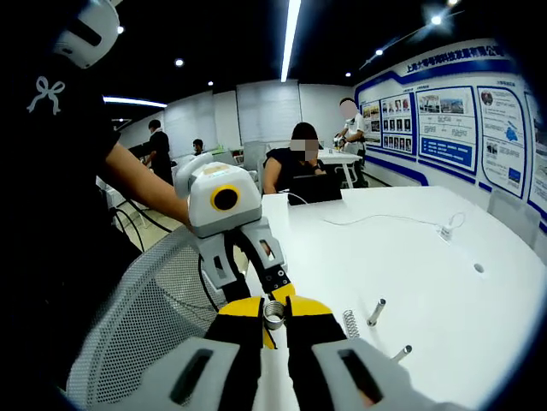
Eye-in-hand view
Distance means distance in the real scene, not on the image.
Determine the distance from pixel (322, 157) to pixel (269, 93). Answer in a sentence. I get 3.19 metres.
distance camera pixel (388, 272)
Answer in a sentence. That's 0.32 metres.
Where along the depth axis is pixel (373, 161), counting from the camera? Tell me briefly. Close to 3.77 metres.
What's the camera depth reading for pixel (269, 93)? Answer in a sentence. The depth is 4.01 metres.
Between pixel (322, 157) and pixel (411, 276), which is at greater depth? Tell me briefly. Looks like pixel (322, 157).
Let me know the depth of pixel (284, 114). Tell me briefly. Looks like 4.22 metres.
